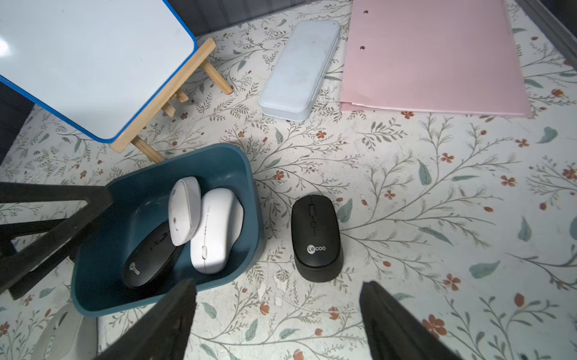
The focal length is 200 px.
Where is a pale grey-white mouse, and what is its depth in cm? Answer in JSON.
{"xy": [184, 211], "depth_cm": 26.5}
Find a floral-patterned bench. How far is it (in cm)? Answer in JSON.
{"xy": [437, 202], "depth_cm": 24.8}
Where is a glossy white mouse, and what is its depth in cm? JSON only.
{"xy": [215, 230], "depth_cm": 26.7}
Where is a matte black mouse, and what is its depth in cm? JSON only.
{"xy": [149, 255], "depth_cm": 27.8}
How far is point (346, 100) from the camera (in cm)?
31.5
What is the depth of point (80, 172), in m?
0.427
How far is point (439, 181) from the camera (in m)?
0.256
